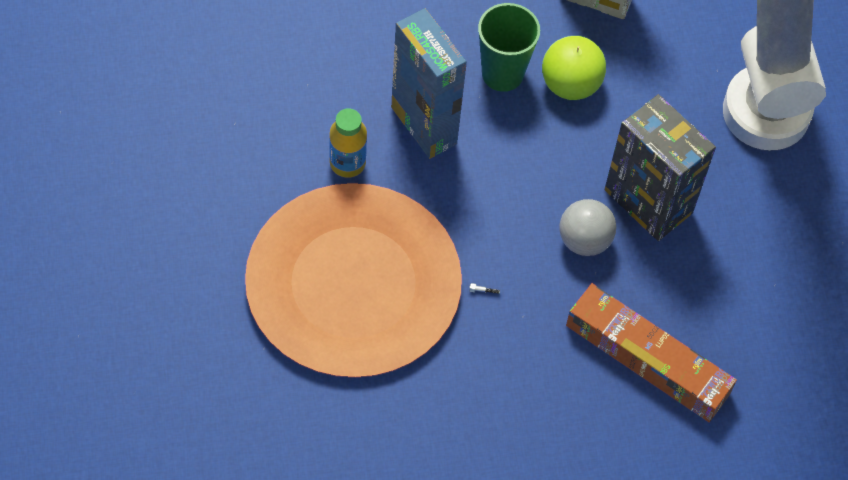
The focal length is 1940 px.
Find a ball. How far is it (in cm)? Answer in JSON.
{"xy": [587, 227], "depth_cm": 224.3}
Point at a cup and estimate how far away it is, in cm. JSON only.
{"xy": [506, 44], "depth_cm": 239.8}
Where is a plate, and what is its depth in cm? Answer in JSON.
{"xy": [353, 280], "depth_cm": 226.3}
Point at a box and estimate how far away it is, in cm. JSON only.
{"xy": [658, 167], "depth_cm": 219.6}
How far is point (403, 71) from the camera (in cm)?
227.6
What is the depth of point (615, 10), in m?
2.45
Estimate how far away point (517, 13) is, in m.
2.35
